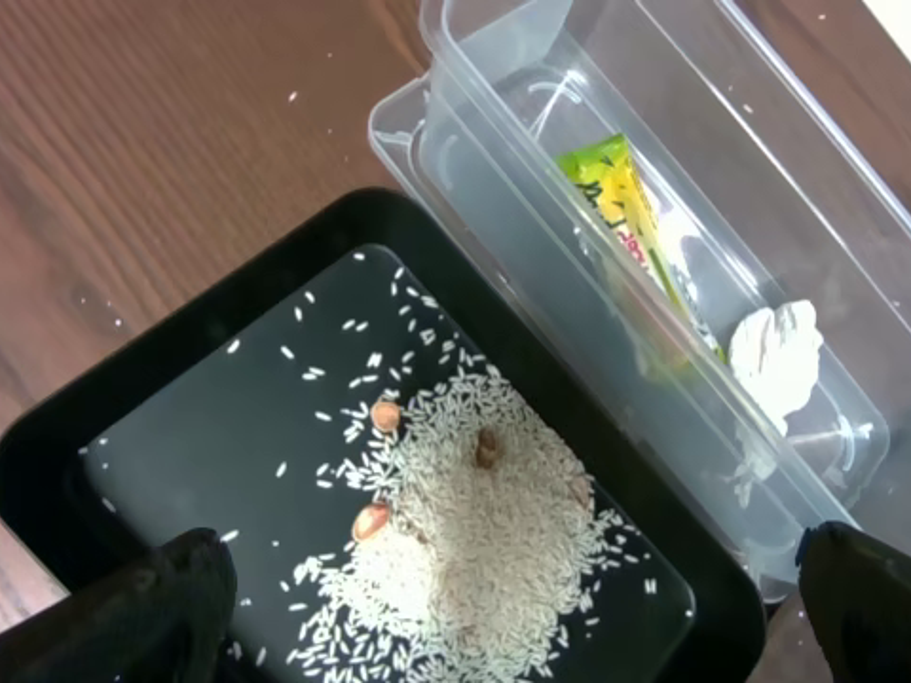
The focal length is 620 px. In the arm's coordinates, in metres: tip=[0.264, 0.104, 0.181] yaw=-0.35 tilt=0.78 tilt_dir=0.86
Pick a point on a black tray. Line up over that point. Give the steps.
Black tray: at (179, 467)
Where the gripper would land: (367, 529)
Error right in the image ~ -0.078 m
Error up in the image ~ 0.025 m
Image right, in the arm's axes = (cos(yaw), sin(yaw)) = (cos(-0.35), sin(-0.35)) = (0.939, -0.343)
Image up, in the arm's axes = (-sin(yaw), cos(yaw)) = (0.343, 0.939)
Move = error right * image right + error up * image up = -0.078 * (0.939, -0.343) + 0.025 * (0.343, 0.939) = (-0.065, 0.050) m
New position = tip + move = (0.264, 0.104) + (-0.065, 0.050) = (0.199, 0.154) m
Length of the move = sqrt((-0.065)**2 + 0.050**2) = 0.082 m
Already lined up (within 0.02 m)? 0.082 >= 0.02, so no
